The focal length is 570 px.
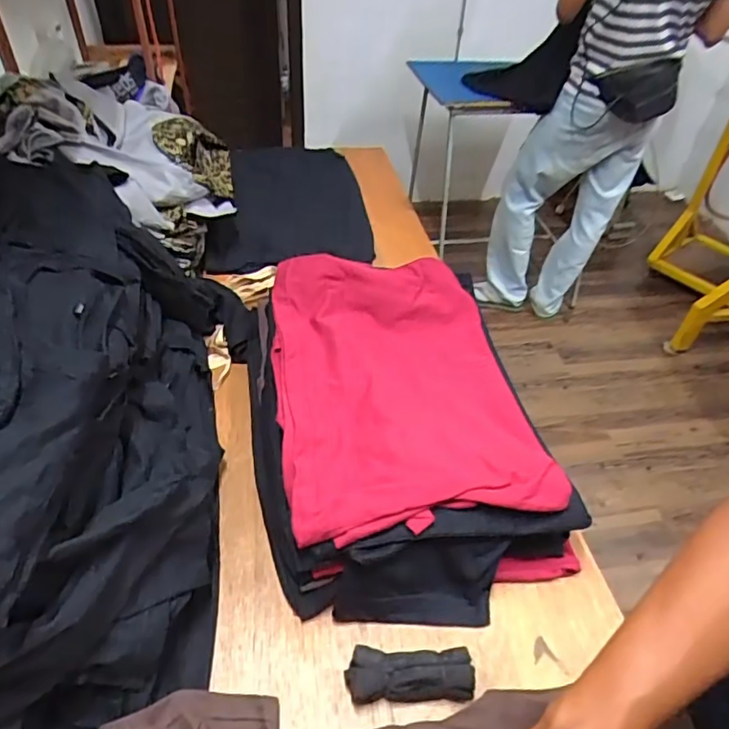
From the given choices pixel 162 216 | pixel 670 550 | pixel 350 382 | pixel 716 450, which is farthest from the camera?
pixel 716 450

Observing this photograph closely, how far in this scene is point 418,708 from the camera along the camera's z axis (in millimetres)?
576

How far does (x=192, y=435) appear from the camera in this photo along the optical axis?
0.710 metres

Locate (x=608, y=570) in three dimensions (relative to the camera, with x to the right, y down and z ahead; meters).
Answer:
(0.656, 0.553, 1.538)

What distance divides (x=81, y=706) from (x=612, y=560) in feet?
4.694

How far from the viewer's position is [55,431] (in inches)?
18.20

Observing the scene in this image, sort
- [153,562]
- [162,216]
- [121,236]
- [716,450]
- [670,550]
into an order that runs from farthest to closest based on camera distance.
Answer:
[716,450] > [670,550] > [162,216] > [121,236] > [153,562]

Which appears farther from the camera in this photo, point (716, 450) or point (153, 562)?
point (716, 450)

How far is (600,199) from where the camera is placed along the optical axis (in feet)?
6.752

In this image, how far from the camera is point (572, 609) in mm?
662

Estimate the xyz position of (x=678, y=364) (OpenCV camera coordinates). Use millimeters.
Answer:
(1239, -2, 2251)

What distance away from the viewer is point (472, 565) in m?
0.635

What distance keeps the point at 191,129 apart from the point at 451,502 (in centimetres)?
87.8

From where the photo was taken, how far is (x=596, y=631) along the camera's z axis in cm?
64.4

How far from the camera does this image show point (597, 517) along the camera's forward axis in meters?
1.662

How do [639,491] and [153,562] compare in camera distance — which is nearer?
[153,562]

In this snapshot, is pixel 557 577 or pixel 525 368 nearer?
pixel 557 577

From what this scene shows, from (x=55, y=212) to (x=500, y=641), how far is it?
0.683m

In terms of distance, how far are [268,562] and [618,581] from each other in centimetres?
120.0

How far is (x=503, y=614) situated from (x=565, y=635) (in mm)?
70

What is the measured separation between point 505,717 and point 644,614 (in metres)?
0.176

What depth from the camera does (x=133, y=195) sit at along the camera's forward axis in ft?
2.917

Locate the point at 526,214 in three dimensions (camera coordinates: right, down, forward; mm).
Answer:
(619, -574, 2170)
